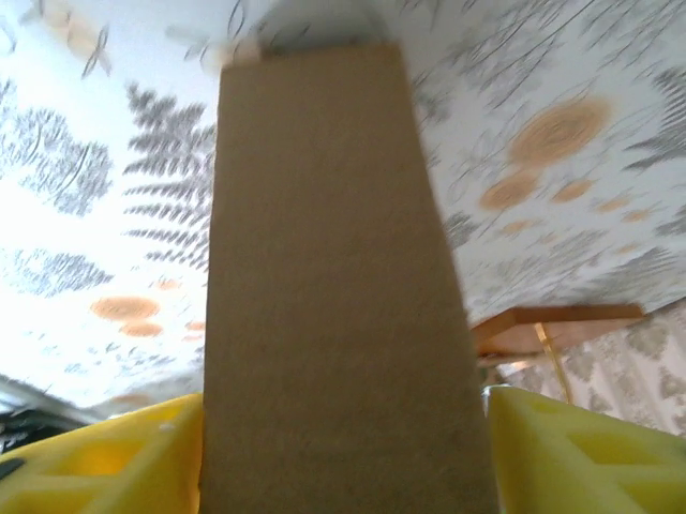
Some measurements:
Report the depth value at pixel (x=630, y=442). 6.5 cm
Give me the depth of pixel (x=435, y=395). 7.7 cm
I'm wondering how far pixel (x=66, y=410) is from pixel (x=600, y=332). 62.8 cm
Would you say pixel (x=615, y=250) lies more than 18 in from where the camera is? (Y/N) N
